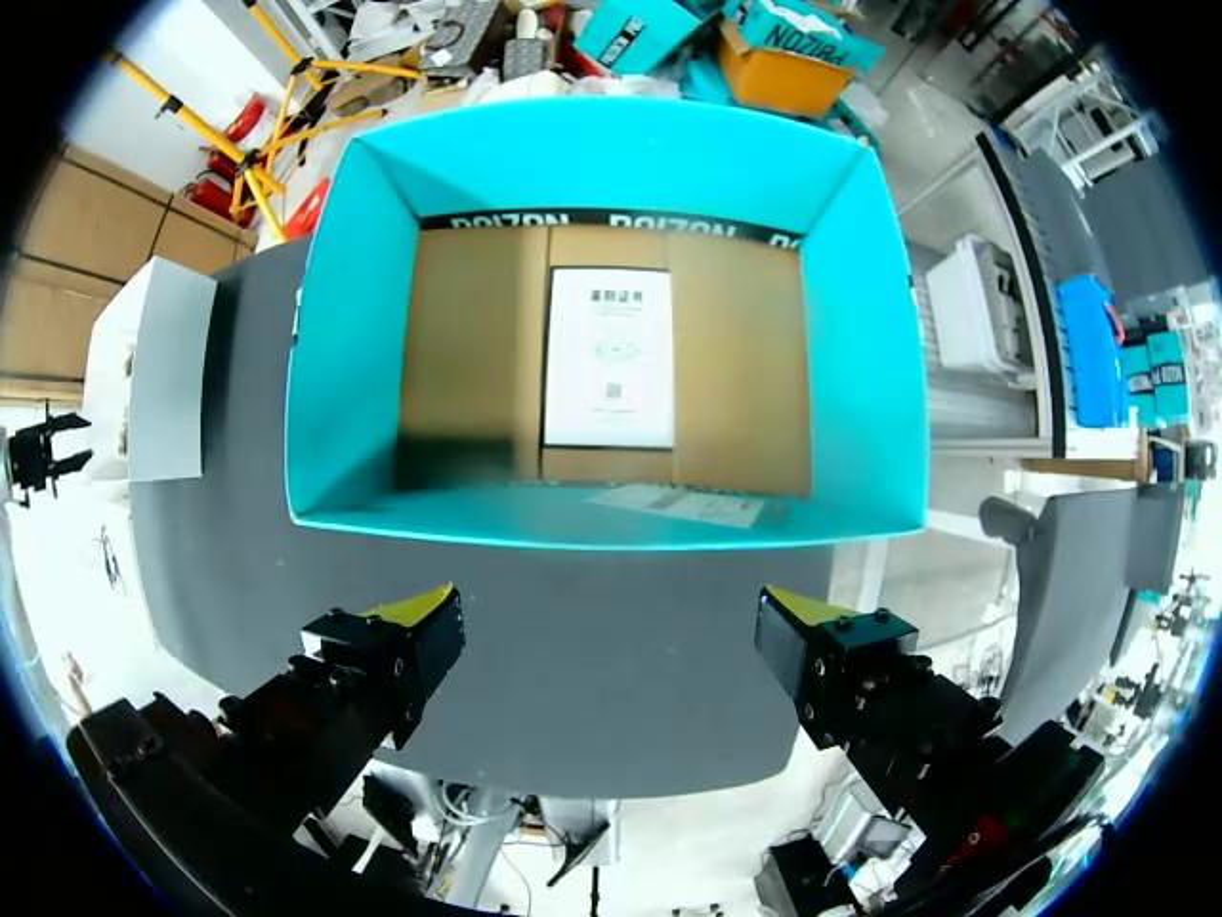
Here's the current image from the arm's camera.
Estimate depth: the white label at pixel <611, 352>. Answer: 346 millimetres
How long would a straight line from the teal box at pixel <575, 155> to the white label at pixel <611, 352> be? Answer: 174 millimetres
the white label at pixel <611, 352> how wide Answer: 111 millimetres
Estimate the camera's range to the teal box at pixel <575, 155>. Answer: 249 millimetres
